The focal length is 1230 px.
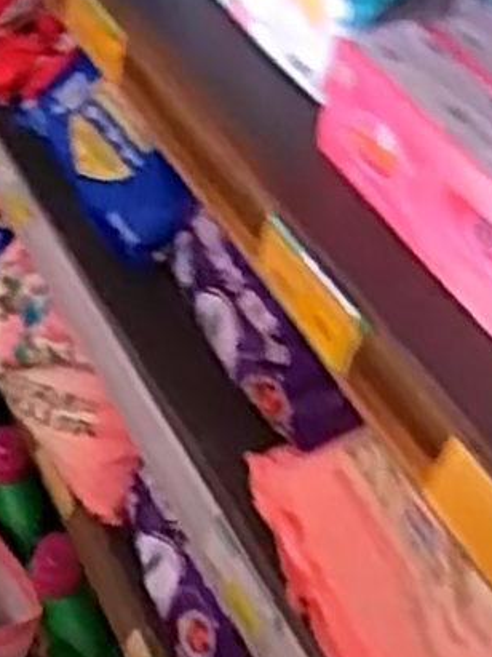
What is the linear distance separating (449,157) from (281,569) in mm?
347

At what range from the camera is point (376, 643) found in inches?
29.84

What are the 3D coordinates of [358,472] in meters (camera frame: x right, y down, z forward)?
(0.068, 0.087, 0.800)

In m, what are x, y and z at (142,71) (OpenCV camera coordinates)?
(-0.060, -0.150, 0.713)

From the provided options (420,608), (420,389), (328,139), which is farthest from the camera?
(420,608)

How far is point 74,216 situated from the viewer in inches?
40.95

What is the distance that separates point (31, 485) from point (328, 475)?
2.085ft

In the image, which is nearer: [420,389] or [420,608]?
[420,389]

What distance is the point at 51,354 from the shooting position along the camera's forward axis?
3.568 ft

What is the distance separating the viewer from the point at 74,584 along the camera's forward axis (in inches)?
51.77

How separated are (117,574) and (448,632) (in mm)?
513

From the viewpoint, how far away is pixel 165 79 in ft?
2.344

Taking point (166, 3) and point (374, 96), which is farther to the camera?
point (166, 3)

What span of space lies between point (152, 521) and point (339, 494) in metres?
0.353

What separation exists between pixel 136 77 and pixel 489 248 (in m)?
0.259

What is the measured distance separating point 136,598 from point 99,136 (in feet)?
1.347

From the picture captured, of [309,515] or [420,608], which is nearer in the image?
[420,608]

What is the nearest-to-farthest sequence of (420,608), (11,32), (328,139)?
(328,139)
(420,608)
(11,32)

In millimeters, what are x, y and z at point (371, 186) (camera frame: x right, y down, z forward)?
(63, -72, 634)

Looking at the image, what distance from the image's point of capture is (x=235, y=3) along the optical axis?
0.746 m

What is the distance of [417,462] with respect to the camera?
0.584 meters

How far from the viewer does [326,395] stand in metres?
0.832

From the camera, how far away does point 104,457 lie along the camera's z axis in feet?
3.727
